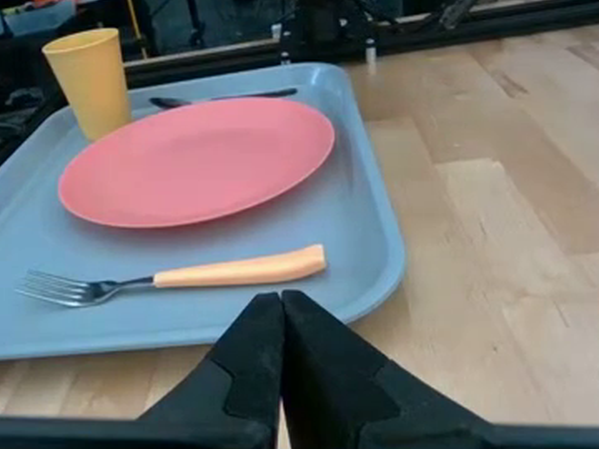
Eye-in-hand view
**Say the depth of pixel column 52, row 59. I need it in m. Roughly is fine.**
0.52 meters

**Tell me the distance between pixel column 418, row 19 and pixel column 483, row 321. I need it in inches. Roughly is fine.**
22 inches

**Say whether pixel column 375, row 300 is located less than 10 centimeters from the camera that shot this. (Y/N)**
N

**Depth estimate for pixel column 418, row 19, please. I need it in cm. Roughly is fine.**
73 centimeters

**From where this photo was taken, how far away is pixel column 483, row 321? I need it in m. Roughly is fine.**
0.29 meters

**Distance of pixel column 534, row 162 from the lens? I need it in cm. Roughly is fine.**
43 centimeters

